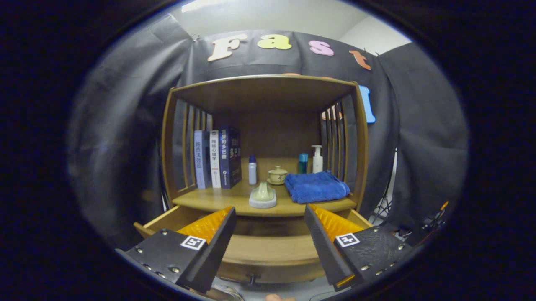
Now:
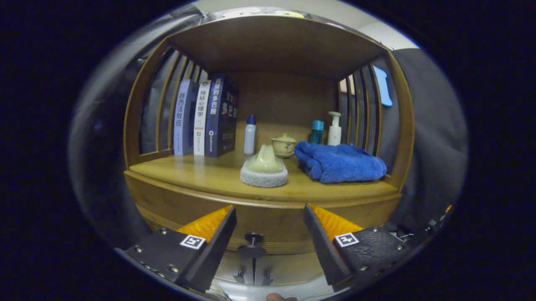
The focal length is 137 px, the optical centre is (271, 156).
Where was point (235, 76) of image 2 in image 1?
[235, 119]
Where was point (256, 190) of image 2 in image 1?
[259, 210]
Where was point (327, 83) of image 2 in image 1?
[310, 116]
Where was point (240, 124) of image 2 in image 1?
[244, 160]
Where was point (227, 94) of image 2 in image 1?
[232, 141]
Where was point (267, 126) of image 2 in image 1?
[265, 159]
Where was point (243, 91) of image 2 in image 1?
[243, 132]
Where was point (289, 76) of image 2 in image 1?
[278, 115]
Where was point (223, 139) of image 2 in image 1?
[233, 174]
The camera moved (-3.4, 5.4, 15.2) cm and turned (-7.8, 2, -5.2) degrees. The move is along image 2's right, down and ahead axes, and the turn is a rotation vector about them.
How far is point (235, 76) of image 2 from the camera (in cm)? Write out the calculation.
Same point in image 1: (235, 119)
Lens distortion: too large to triangulate
Depth ≈ 45.0 cm
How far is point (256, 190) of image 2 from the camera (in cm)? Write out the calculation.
Same point in image 1: (259, 210)
Lens distortion: too large to triangulate
Depth ≈ 17.8 cm
